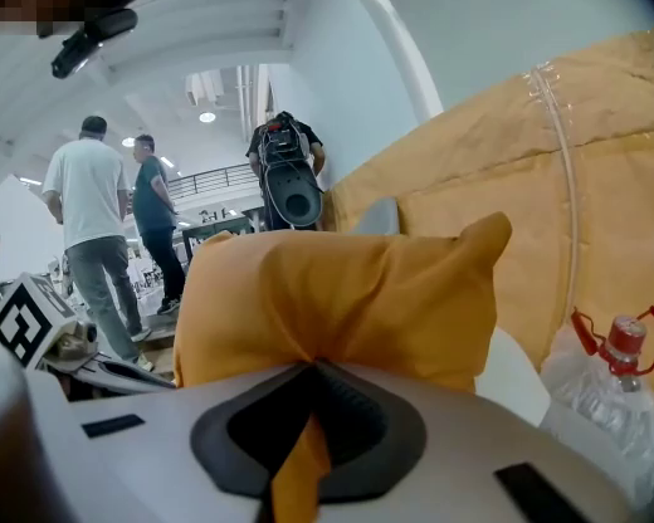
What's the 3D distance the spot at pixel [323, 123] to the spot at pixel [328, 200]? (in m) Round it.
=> Looks like 0.61 meters.
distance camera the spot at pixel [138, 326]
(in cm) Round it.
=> That's 105 centimeters.
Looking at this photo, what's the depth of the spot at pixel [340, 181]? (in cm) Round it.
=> Its depth is about 123 centimeters.
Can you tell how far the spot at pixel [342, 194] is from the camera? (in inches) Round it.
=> Close to 48 inches.
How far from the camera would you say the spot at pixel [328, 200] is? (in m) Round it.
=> Looks like 1.46 meters.
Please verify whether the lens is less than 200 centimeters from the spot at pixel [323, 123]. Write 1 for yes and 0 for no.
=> 1
